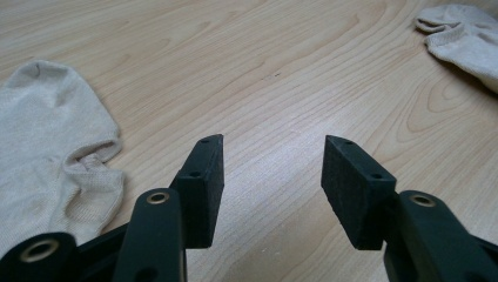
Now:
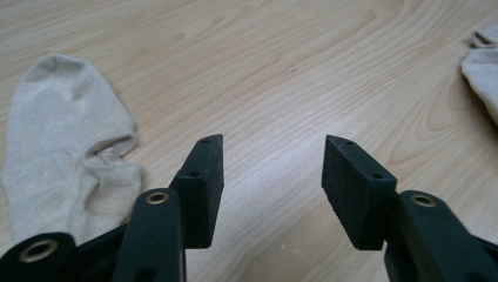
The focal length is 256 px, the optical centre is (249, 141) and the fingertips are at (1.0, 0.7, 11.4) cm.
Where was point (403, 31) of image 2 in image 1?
[385, 35]
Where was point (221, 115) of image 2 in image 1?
[205, 120]
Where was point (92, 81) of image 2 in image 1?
[75, 87]
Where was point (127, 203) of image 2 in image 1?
[108, 209]
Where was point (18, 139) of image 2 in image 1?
out of view
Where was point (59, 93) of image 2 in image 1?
[42, 99]
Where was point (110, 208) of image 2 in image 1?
[92, 214]
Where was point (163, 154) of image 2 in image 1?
[147, 159]
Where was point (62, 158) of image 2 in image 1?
[44, 164]
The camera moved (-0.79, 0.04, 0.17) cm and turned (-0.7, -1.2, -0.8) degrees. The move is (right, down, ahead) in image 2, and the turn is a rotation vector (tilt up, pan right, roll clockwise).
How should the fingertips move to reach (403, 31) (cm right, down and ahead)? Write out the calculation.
Same point in image 1: (385, 35)
Lens distortion: small
Without the rotation = (385, 35) rotated by (0.7, 1.2, 0.8) degrees = (394, 32)
Disparity in x = 394 − 403 = -9 px, too small to triangulate
Depth by eye ≈ 25.2 cm
Right of the camera ≈ 15.4 cm
Down from the camera ≈ -11.0 cm
From the fingertips = (right, down, depth) − fingertips = (15.4, -11.0, 25.2) − (1.0, 0.7, 11.4) = (14.4, -11.7, 13.8) cm
Would the fingertips close on that exact spot? no
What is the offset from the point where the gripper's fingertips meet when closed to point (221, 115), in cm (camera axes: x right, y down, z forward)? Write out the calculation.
Same point in image 1: (205, 120)
Lens distortion: small
Without the rotation = (205, 120) rotated by (0.7, 1.2, 0.8) degrees = (211, 116)
Disparity in x = 211 − 221 = -10 px
Pixels from centre = 211 − 249 = -38 px
Depth = (focal length × move right − pixels from centre × move ahead) ÷ disparity = (256 × (-0.79) − (-38) × 0.17) ÷ (-10) = (-202.24 − (-6.46)) ÷ (-10) = -195.78 ÷ (-10) = 19.6 cm
Right of the camera = (x − centre x) × depth ÷ focal length = (221 − 249) × 19.6 ÷ 256 = -2.1 cm
Down from the camera = (y − centre y) × depth ÷ focal length = (115 − 141) × 19.6 ÷ 256 = -2.0 cm
From the fingertips = (right, down, depth) − fingertips = (-2.1, -2.0, 19.6) − (1.0, 0.7, 11.4) = (-3.1, -2.7, 8.2) cm
Would the fingertips close on that exact spot? no
